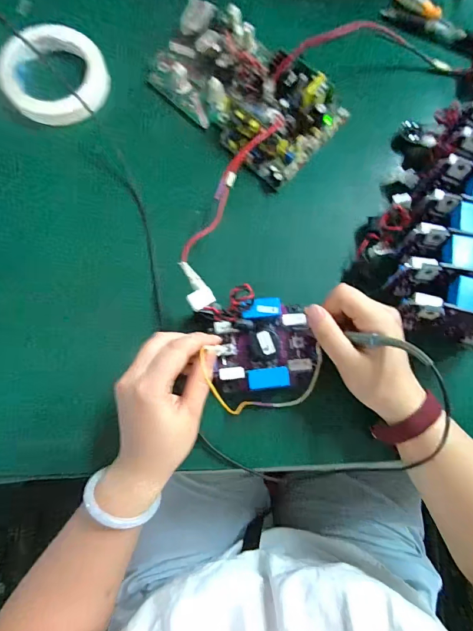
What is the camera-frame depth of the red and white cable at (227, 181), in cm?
35.0
